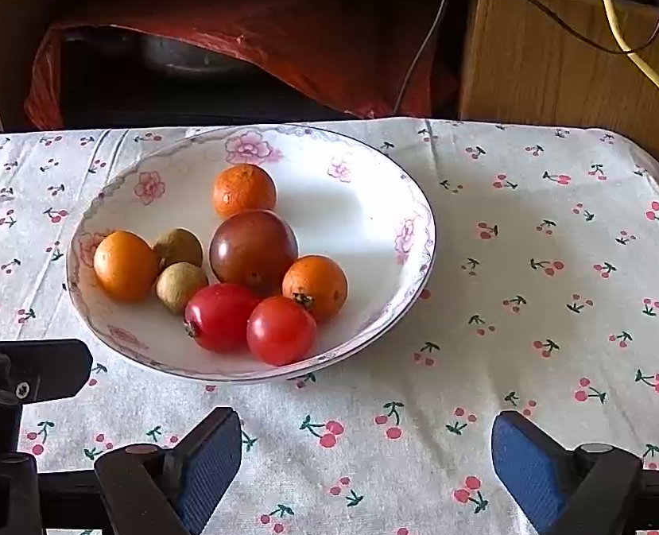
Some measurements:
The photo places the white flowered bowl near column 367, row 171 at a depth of 32.4 cm.
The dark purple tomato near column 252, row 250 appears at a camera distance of 26.5 cm.
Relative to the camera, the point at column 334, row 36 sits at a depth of 46.6 cm.
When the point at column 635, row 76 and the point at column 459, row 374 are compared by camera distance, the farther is the point at column 635, row 76.
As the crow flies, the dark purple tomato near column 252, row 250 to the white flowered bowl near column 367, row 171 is 9.3 cm.
